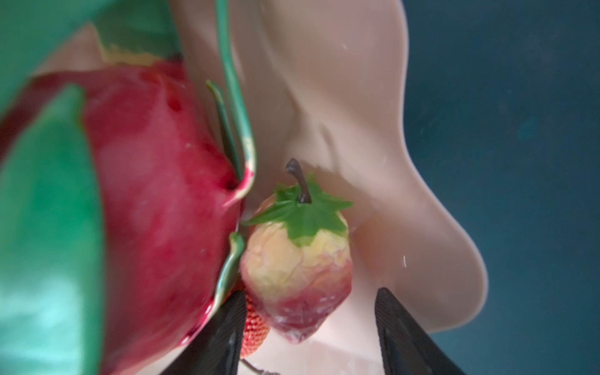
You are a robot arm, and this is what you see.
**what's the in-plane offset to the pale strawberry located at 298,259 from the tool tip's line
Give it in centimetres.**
0.2 cm to the left, 2.5 cm up

